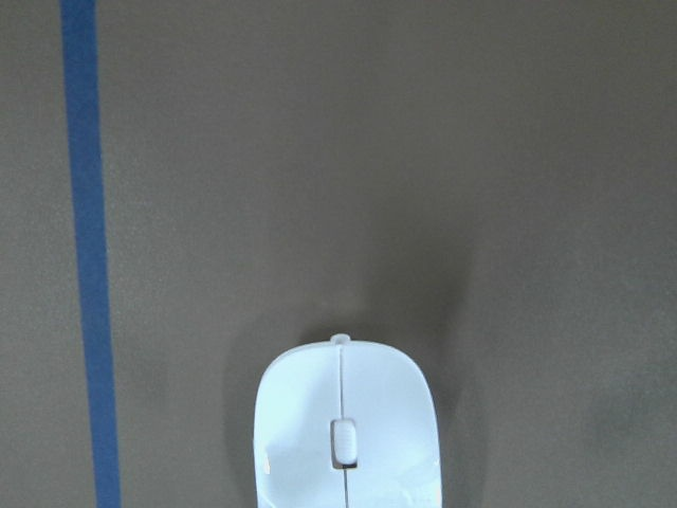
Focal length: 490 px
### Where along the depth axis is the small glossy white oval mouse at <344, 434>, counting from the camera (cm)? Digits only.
14.4

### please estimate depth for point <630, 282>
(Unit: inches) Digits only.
6.0

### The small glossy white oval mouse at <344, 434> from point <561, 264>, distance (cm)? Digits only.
8.5

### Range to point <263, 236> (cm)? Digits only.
15.8

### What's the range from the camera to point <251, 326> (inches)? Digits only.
6.6

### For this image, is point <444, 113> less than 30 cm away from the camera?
Yes.

